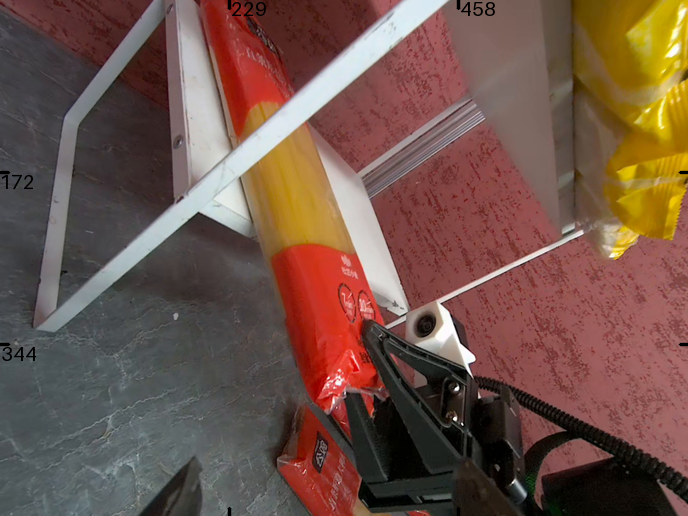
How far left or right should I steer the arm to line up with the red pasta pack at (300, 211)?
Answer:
left 0.5 inches
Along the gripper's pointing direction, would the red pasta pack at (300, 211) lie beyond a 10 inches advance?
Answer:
no
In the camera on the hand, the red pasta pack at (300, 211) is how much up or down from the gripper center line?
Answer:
up 1.1 inches
